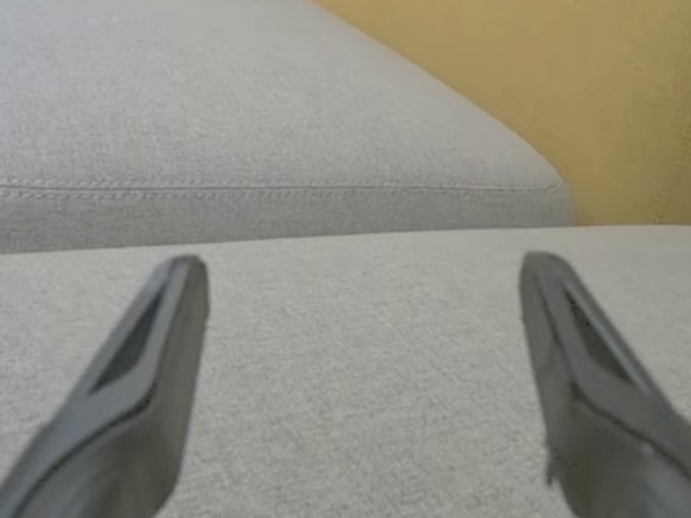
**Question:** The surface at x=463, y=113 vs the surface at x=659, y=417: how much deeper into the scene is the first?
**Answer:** 660 mm.

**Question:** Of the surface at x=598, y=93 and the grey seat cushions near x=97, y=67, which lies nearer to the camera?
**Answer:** The grey seat cushions near x=97, y=67.

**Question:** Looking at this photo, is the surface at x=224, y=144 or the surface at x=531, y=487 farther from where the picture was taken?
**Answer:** The surface at x=224, y=144.

